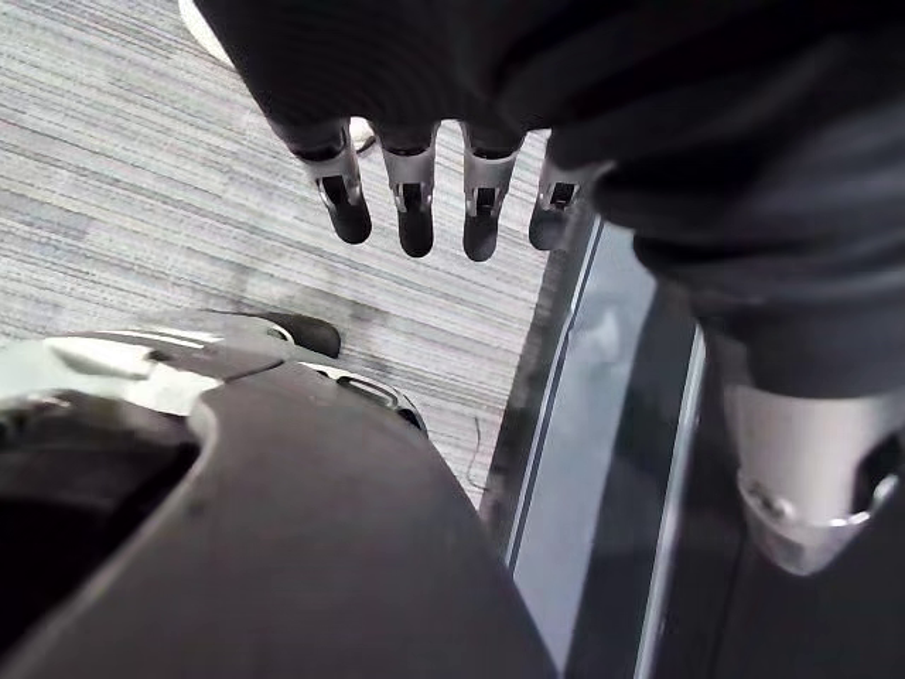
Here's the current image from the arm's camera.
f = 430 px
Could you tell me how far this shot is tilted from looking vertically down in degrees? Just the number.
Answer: 14
